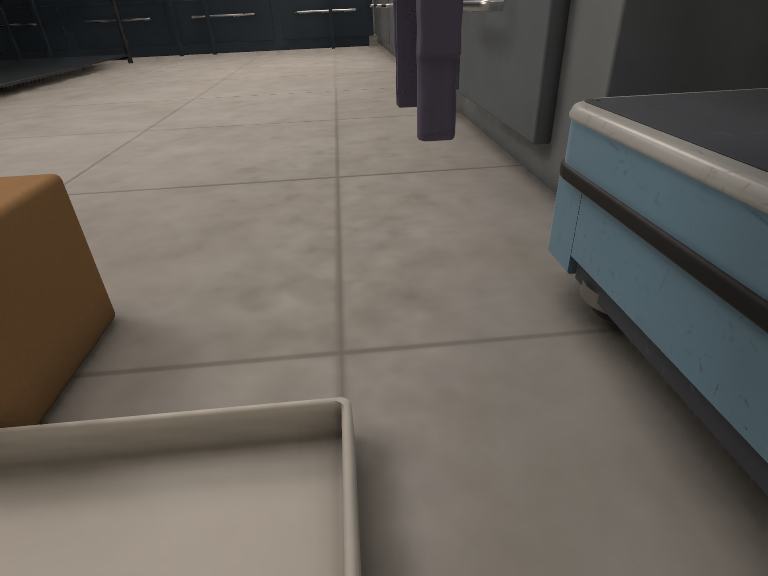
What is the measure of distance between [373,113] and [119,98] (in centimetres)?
126.6

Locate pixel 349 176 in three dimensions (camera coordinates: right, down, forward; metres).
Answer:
(-0.074, -0.239, 1.015)

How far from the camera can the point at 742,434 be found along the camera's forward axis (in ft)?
1.006

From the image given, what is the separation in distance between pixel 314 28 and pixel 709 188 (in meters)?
4.395

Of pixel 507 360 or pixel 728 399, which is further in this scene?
pixel 507 360

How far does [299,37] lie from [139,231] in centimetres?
388.1

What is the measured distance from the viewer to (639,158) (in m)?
0.378

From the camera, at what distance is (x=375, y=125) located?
1432 mm

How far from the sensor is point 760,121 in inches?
15.13

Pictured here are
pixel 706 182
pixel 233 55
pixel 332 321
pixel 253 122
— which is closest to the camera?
pixel 706 182

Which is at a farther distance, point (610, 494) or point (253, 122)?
point (253, 122)

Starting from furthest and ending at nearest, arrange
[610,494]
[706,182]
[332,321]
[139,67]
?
[139,67] > [332,321] > [610,494] > [706,182]

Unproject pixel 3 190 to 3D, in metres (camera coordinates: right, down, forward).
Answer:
(-0.352, -0.090, 0.438)

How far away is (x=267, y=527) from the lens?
1.073 feet

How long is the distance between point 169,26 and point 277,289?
4312mm

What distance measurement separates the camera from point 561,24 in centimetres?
77.5

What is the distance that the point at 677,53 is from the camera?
0.662 m

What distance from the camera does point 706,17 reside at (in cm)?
64.2

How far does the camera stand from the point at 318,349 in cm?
50.7

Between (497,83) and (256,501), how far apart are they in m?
0.986

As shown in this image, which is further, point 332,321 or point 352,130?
point 352,130

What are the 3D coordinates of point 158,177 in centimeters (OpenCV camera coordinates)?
(-50.5, -24.8, 106.2)

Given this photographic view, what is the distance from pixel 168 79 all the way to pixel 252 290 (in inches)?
99.67
